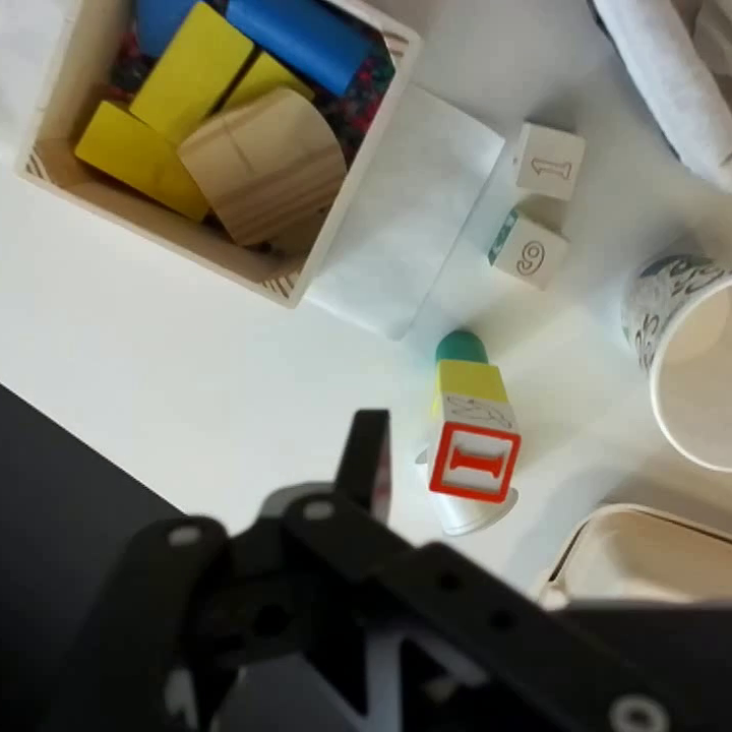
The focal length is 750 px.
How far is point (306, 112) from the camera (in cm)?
35.0
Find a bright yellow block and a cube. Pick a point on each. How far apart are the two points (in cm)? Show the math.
Bright yellow block: pixel (266, 77), depth ≈ 34.5 cm
Cube: pixel (551, 150), depth ≈ 35.7 cm
Difference in the image plane ≈ 13.7 cm
Depth difference = 35.7 − 34.5 = 1.2 cm
Straight-line distance = √(difference in the image plane² + depth difference²) = √(13.7² + 1.2²) = 13.8 cm
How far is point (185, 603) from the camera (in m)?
0.094
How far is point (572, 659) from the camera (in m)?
0.076
